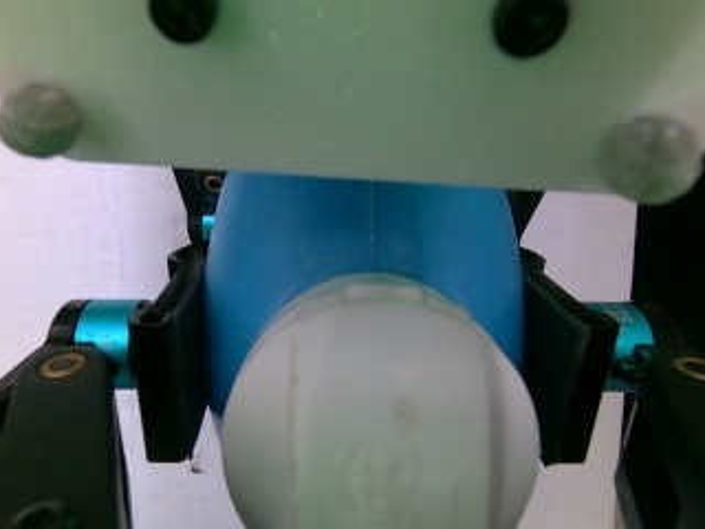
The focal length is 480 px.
<question>How far is the spot at pixel x=254, y=371 from me, looking through this camera (inches)?</question>
<answer>That's 2.5 inches.</answer>
<question>Which one is closer to the lens, the spot at pixel x=481, y=303 or the spot at pixel x=342, y=102, in this image?</question>
<answer>the spot at pixel x=342, y=102</answer>
<question>How far is the spot at pixel x=377, y=333 located from the spot at pixel x=67, y=375 (inches)?</question>
<answer>~1.8 inches</answer>
